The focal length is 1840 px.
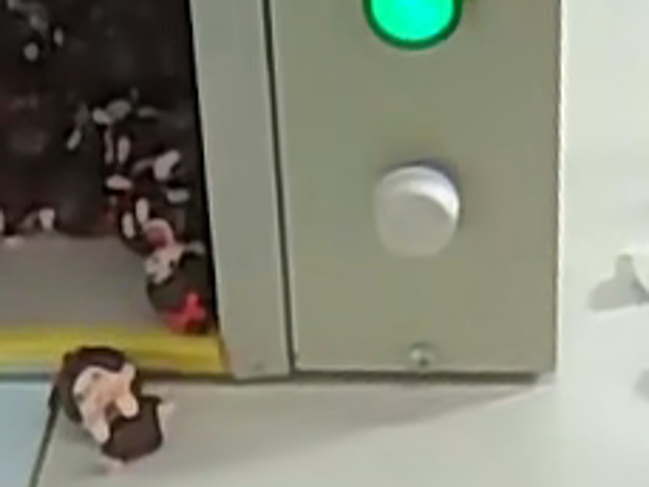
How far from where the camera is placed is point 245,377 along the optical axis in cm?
61.1

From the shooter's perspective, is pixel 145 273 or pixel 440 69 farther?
pixel 145 273

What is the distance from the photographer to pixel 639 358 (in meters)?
0.61

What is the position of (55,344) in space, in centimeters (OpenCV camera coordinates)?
(-8.8, 3.3, 61.3)

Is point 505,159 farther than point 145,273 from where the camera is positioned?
No

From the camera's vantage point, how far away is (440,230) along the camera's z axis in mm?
549

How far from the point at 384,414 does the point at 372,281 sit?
0.05 meters

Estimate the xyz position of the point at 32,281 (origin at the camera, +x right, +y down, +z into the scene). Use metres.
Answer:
(-0.101, 0.013, 0.646)

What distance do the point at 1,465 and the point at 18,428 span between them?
0.02 m

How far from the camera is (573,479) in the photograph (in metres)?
0.57

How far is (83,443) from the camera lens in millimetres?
585

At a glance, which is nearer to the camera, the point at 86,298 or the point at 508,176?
the point at 508,176

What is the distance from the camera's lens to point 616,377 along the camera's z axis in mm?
607

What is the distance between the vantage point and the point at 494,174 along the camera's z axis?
0.56 meters

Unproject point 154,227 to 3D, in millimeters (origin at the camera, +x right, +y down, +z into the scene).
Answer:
(-56, -5, 615)

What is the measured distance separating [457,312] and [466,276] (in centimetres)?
1.5

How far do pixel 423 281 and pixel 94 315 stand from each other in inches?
4.55

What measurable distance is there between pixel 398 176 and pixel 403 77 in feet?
0.11

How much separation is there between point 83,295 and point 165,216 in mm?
41

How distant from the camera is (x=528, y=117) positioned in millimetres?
554

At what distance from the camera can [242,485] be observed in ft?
1.88
